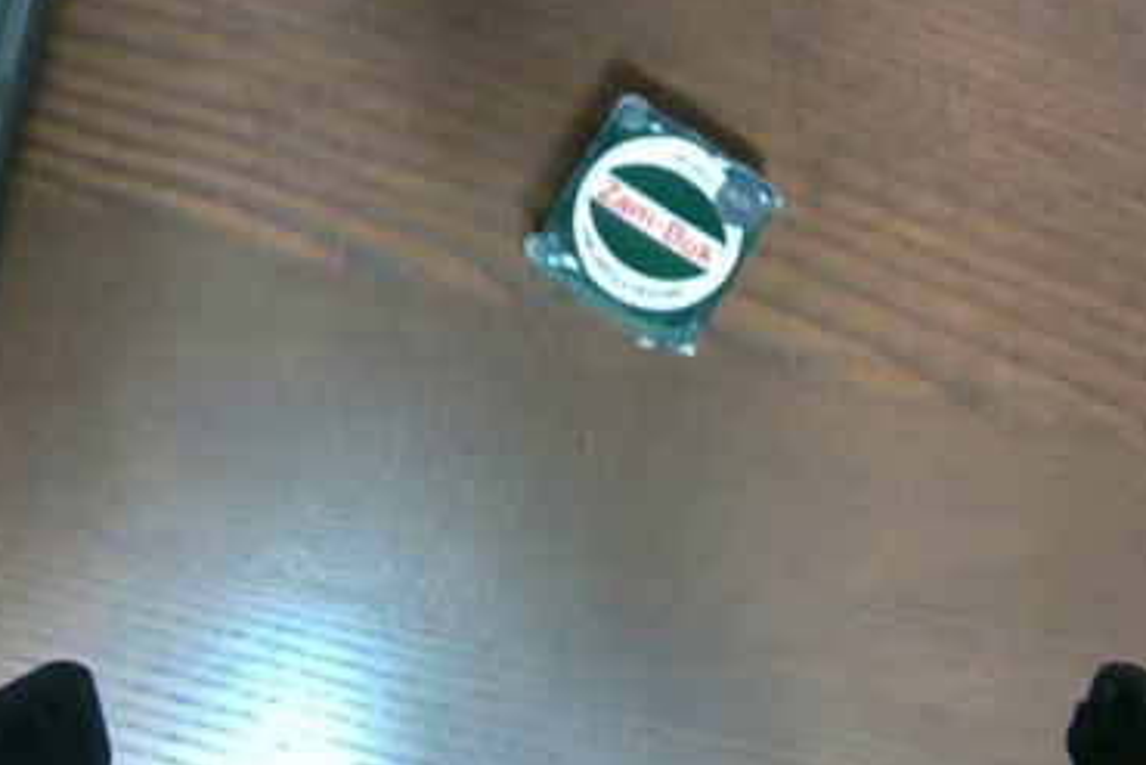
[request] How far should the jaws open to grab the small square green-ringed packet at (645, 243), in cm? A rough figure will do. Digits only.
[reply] 6
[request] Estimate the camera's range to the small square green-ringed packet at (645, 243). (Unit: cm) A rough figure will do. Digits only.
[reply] 32
